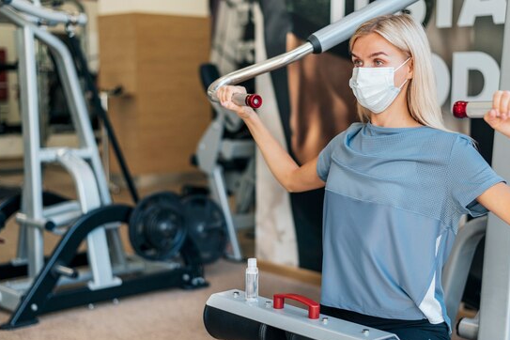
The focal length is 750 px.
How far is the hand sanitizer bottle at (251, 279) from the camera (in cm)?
169.6
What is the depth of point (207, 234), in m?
4.16
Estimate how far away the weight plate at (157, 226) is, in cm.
363.7
